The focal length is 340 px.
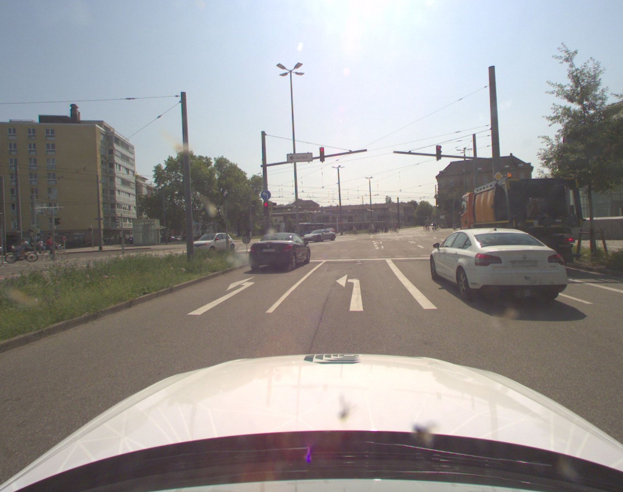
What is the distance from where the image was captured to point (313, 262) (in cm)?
1525

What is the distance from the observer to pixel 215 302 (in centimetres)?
728

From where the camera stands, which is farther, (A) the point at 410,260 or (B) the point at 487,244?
(A) the point at 410,260

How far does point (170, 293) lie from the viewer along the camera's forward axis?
8454 millimetres

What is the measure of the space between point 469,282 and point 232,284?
621 centimetres

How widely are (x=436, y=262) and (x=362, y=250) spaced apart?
43.7 ft

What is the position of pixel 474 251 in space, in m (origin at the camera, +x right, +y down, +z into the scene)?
(3.26, 0.10, 6.59)

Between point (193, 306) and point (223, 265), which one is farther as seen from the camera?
point (223, 265)

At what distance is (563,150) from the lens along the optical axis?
12.0 metres

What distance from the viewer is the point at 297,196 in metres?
27.1

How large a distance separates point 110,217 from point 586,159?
252ft

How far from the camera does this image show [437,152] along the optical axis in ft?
62.5

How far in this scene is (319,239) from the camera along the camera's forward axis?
38.6 meters

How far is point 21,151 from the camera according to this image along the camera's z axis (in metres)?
62.2

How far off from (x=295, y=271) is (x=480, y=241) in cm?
689

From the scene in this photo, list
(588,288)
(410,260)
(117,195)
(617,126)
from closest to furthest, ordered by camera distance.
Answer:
(588,288)
(617,126)
(410,260)
(117,195)

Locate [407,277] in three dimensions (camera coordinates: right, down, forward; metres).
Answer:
(2.96, 0.93, 10.20)

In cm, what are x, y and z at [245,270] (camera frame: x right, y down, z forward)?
(-242, 90, 1278)

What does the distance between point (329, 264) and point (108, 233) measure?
226 ft

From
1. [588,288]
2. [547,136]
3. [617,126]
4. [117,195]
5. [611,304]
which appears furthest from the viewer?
[117,195]

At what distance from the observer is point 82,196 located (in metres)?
64.2

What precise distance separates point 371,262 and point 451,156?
9.39 meters

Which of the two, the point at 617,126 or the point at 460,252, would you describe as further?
the point at 617,126
